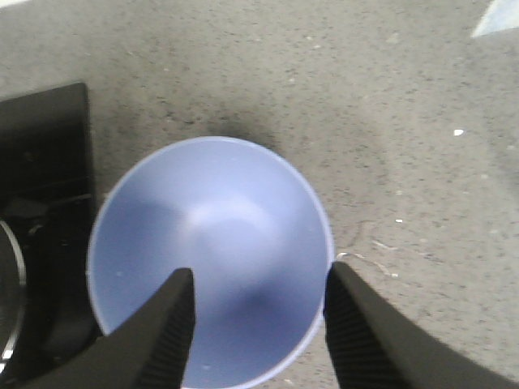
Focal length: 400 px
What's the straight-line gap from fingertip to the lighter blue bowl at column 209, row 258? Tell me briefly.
About 0.188 m from the lighter blue bowl.
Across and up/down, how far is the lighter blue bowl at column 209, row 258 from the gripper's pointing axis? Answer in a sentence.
Go 0.038 m left and 0.085 m down.
